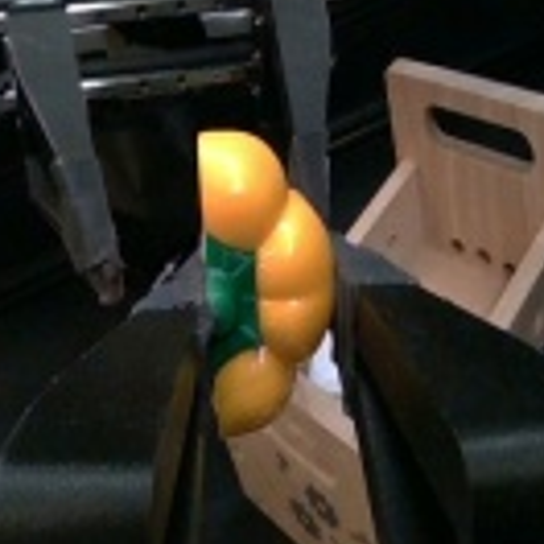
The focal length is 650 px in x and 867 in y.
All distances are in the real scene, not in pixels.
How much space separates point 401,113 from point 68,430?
455 millimetres

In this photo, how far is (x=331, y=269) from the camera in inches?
5.22

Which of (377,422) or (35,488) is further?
(377,422)

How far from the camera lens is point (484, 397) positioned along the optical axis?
0.085m

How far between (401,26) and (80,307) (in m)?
0.483

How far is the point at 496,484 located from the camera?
76mm

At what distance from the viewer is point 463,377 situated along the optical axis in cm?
8.9

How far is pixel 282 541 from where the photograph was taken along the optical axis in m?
0.443

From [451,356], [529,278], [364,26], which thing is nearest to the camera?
[451,356]

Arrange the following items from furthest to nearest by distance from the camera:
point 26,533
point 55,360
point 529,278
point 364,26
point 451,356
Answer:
point 364,26 → point 55,360 → point 529,278 → point 451,356 → point 26,533

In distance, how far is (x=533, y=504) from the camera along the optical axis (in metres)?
0.075

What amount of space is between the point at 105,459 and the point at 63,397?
0.56 inches

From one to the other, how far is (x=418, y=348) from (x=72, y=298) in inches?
24.98

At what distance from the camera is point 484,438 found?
0.257 ft

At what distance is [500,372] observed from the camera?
90mm

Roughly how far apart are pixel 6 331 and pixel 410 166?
1.464ft

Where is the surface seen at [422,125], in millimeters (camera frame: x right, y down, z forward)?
(115, -84, 496)

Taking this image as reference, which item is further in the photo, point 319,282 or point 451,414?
point 319,282

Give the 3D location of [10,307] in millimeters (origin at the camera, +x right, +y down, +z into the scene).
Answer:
(-293, 29, 714)

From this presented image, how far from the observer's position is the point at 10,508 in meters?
0.071

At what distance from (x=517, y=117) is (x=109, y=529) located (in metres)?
0.414

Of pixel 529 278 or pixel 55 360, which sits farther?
pixel 55 360

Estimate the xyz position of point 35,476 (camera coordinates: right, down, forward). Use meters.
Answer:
(-0.027, 0.017, 0.073)
